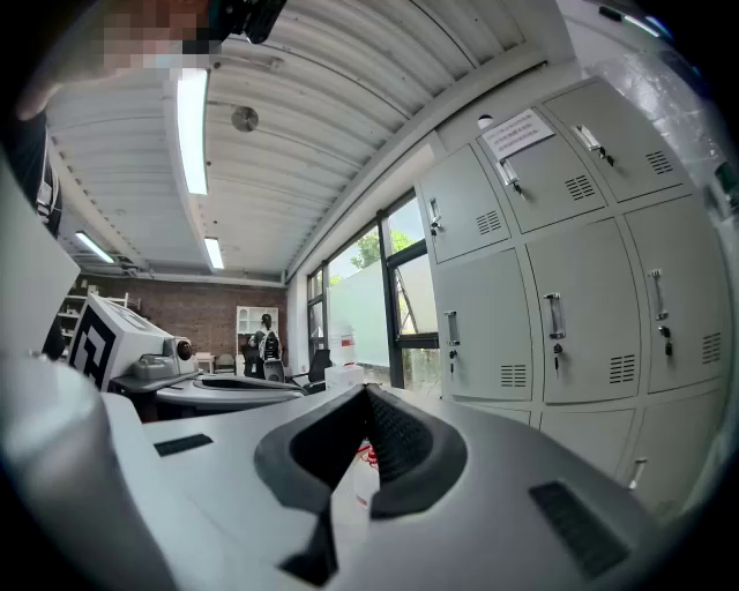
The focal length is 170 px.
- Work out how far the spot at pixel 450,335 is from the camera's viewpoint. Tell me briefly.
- Approximately 0.53m.
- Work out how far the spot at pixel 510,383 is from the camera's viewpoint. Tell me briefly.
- Approximately 0.37m.
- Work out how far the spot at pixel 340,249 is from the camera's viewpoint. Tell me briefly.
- Approximately 2.82m.
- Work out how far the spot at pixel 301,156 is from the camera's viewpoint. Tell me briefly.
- Approximately 1.41m.
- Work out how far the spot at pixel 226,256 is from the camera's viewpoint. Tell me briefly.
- Approximately 3.05m.
